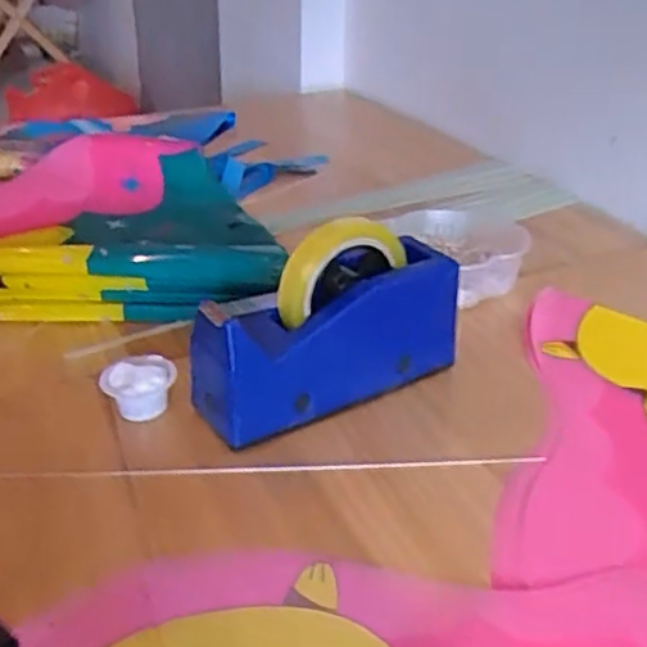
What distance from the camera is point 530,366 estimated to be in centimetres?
62.5

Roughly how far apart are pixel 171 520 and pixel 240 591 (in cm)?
8.0

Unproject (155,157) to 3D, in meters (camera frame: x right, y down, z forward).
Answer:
(-0.215, -0.214, 0.982)

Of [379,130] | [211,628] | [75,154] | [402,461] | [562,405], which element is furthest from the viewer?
[379,130]

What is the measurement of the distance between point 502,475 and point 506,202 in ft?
1.616

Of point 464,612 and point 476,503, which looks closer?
point 464,612

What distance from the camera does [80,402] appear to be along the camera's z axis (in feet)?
1.953

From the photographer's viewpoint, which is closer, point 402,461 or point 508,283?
point 402,461

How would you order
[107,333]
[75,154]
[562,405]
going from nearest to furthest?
1. [562,405]
2. [107,333]
3. [75,154]

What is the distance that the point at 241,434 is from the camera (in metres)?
0.526

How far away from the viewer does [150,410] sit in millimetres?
555

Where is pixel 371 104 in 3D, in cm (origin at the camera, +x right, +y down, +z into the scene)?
(8.7, -39.5, 137.8)

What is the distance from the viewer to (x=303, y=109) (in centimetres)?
154.4

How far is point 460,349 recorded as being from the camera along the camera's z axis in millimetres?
668

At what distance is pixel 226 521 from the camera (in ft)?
1.581

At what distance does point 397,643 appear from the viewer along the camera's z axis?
39.5 centimetres

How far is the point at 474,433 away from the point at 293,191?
53.2cm

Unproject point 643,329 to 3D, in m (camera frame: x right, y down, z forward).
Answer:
(0.282, 0.005, 0.671)

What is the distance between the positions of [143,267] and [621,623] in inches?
19.09

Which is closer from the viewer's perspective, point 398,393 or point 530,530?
point 530,530

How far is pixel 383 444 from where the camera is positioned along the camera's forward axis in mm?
534

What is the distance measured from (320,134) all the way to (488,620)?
126.0cm

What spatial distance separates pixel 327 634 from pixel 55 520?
19.4 cm
